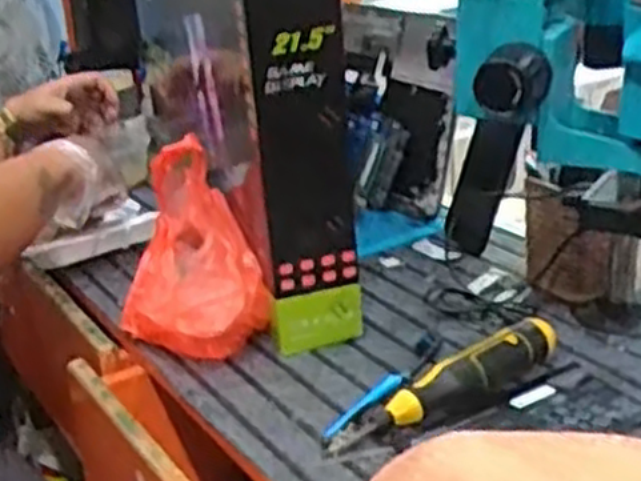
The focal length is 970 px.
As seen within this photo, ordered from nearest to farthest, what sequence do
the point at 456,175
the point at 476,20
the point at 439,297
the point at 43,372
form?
the point at 476,20, the point at 439,297, the point at 456,175, the point at 43,372

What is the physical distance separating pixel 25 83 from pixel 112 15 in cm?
19.6

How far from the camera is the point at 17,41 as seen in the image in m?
1.556

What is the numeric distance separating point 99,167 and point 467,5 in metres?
0.481

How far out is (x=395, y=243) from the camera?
1.108 meters

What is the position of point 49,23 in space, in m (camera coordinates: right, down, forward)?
(-0.464, -0.374, 1.636)

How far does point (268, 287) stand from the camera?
879mm

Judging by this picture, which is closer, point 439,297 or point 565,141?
point 565,141

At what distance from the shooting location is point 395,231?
114.2 centimetres

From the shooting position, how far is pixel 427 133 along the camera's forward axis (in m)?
1.147

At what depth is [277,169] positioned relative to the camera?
2.662ft

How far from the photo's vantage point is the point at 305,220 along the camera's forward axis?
2.735ft

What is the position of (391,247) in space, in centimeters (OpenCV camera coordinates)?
(7.7, 0.8, 109.2)

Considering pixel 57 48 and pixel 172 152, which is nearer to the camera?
pixel 172 152

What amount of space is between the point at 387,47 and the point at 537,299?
0.413 m

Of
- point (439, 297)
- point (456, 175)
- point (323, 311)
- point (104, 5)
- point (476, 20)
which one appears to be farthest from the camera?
point (104, 5)

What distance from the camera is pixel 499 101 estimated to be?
75.7 centimetres

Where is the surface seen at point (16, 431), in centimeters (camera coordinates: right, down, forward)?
(-53.1, 33.4, 164.4)

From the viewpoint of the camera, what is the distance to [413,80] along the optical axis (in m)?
1.173

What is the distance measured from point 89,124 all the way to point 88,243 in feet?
1.378

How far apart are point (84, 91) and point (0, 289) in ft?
1.099

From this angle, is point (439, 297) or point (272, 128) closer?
point (272, 128)

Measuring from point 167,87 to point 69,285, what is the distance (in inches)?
13.02
